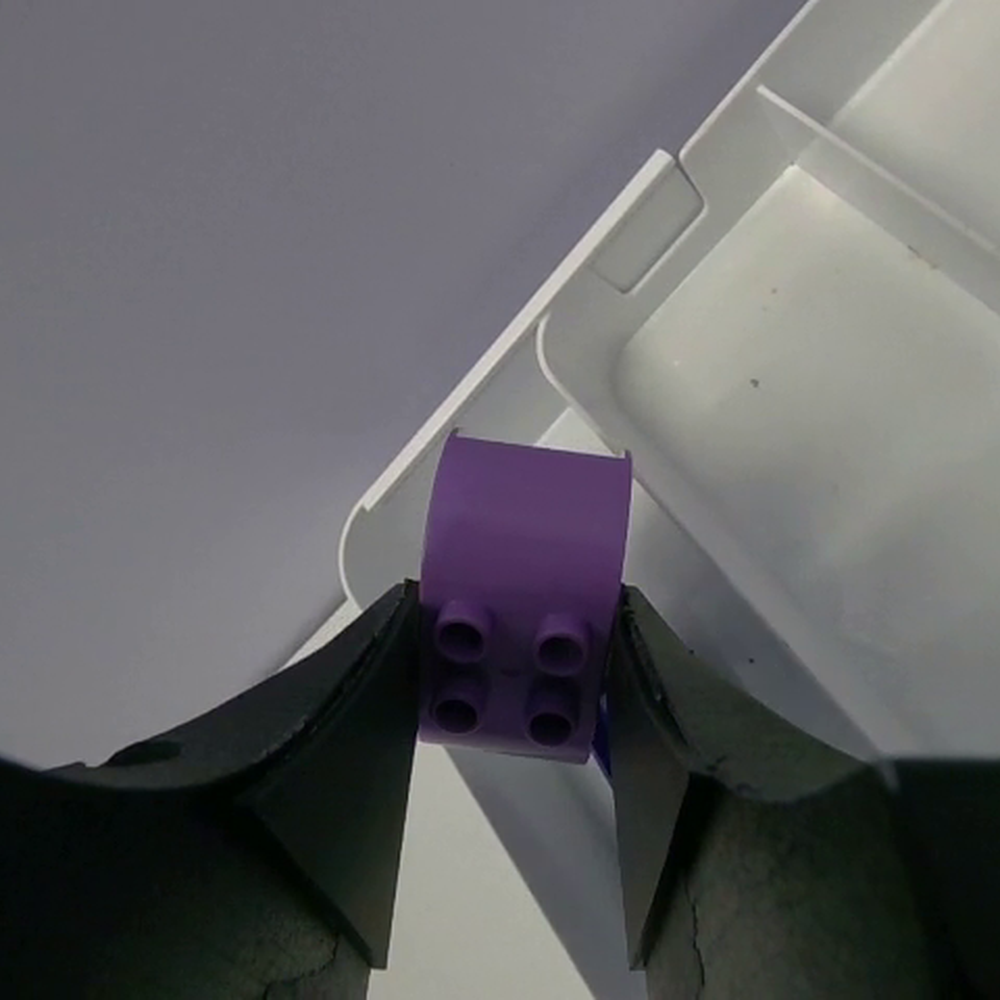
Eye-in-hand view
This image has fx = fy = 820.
Q1. Determine the length of the purple brick. Answer in metres.
A1. 0.052 metres

Q2. the purple brick, width
Answer in metres.
A2. 0.031 metres

Q3. Which object lies further away from the lens, the purple brick or the tray?
A3. The tray

